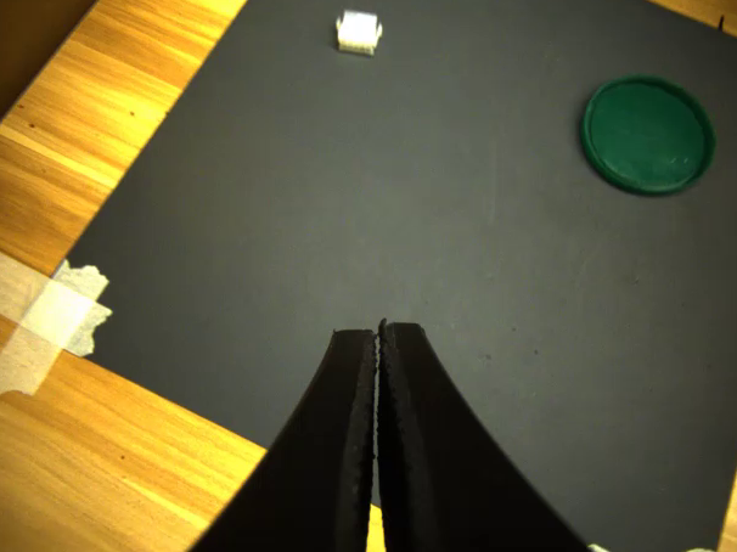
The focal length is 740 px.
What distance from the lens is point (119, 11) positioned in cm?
42.1

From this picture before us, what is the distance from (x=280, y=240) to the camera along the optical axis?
0.37 metres

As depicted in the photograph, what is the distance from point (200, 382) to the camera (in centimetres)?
34.5

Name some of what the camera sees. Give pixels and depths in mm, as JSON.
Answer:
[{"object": "tiny white terminal", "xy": [358, 33], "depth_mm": 405}, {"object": "flat round green lid", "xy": [648, 134], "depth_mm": 396}]

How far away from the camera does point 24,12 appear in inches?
15.19

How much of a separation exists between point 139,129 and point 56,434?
6.33 inches

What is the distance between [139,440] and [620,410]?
225 mm

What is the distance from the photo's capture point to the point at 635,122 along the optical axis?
0.40 metres

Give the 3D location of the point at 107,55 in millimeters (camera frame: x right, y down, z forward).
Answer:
(-143, -121, 410)

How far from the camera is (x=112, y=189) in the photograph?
0.38 metres

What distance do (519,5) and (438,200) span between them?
13.3 cm

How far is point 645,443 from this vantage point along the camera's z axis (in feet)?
1.14

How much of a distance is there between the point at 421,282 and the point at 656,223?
127mm

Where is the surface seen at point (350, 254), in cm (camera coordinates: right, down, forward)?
(-0.9, -1.1, 37.1)

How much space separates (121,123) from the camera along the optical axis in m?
0.40
